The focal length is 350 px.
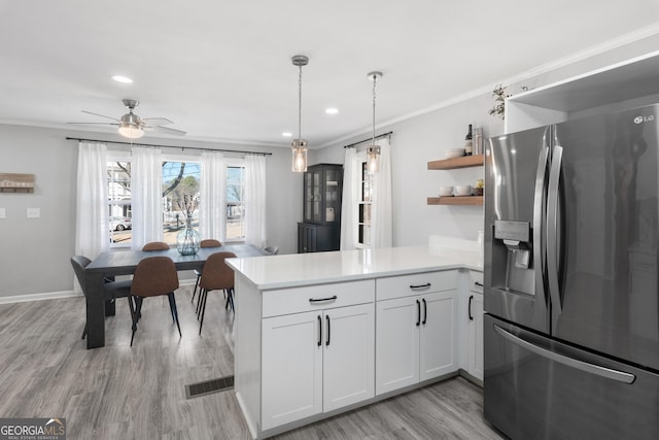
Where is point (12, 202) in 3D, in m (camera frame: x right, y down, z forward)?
(-4.26, -0.24, 4.73)

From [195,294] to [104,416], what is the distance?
290 cm

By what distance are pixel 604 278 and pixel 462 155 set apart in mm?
1991

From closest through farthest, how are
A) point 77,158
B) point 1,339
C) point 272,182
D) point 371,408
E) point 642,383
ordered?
1. point 642,383
2. point 371,408
3. point 1,339
4. point 77,158
5. point 272,182

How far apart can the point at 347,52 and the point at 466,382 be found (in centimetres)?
255

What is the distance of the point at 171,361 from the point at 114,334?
105cm

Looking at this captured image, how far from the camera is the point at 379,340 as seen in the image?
2250mm

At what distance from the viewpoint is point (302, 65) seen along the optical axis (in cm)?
264

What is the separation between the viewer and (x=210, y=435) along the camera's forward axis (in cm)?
201

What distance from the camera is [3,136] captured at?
15.2 ft

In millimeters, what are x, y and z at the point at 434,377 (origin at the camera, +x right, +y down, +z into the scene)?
(749, 1130, 2520)

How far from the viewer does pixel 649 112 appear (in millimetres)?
1367

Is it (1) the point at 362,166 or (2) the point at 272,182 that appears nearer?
(1) the point at 362,166

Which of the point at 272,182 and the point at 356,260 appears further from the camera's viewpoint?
the point at 272,182

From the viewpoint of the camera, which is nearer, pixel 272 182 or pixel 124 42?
pixel 124 42

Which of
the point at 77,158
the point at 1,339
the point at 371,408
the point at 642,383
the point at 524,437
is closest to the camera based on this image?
the point at 642,383

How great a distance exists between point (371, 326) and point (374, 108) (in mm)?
2295

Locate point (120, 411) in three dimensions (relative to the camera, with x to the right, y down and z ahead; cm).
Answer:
(-133, 122, 224)

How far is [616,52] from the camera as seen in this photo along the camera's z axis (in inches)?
92.0

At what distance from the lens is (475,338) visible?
251 centimetres

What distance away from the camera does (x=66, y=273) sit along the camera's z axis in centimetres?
503

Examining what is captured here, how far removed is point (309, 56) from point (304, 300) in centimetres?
174

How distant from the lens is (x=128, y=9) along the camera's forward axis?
76.7 inches
